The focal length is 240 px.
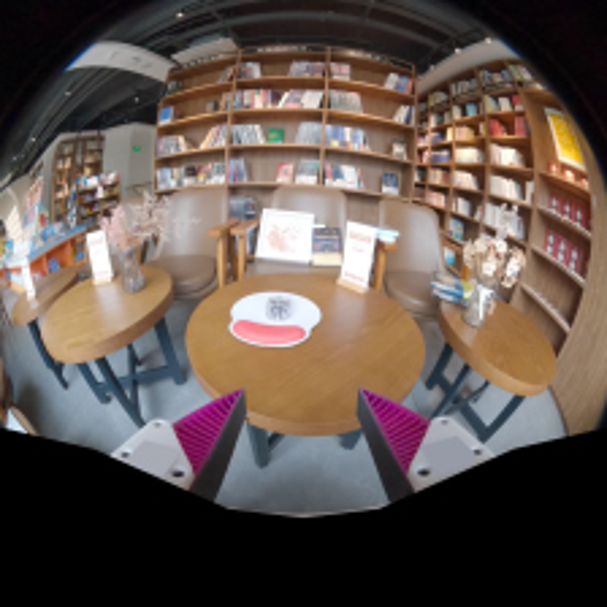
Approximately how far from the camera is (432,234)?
4.327 ft

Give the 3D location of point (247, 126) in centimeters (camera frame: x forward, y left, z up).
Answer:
(168.8, 51.5, 163.0)

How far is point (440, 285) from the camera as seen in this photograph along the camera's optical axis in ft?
2.576

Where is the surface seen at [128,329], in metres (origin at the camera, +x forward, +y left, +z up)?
(0.492, 0.458, -0.070)

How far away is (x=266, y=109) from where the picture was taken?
62.63 inches

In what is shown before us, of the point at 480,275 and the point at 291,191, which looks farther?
the point at 291,191

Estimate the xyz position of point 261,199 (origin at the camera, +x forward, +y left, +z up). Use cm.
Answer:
(233.7, 45.0, 110.2)

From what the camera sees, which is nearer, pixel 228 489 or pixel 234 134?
pixel 228 489

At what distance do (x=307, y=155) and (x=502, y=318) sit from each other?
224.0 cm

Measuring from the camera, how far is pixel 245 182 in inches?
80.68

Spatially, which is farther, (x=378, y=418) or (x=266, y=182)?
(x=266, y=182)

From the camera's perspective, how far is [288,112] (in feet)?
5.474

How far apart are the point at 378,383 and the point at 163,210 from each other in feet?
2.429

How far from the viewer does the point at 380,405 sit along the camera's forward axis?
0.417ft

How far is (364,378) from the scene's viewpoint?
446 mm

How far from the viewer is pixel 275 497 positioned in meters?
0.596

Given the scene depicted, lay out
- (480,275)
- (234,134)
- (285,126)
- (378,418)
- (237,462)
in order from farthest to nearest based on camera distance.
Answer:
(285,126) → (234,134) → (237,462) → (480,275) → (378,418)

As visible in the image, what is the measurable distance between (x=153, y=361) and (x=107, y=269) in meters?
0.598

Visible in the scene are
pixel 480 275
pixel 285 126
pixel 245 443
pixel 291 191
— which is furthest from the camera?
pixel 285 126

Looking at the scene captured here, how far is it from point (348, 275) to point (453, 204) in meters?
3.034

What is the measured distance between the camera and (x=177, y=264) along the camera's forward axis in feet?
3.837

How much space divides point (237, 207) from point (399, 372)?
2185 mm

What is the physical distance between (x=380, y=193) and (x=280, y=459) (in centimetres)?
228.4
